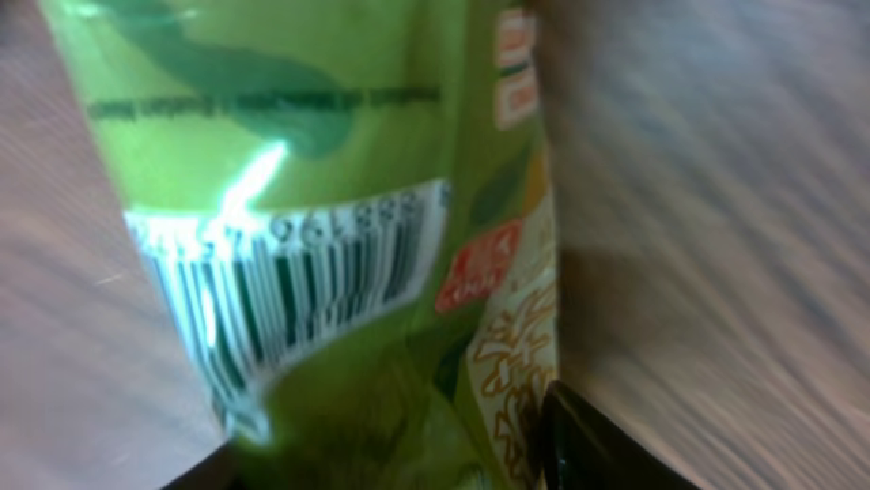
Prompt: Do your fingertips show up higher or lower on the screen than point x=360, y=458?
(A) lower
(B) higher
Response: B

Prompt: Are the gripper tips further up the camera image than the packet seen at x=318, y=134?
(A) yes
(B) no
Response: B

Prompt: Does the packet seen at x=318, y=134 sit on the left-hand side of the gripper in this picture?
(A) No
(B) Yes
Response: B

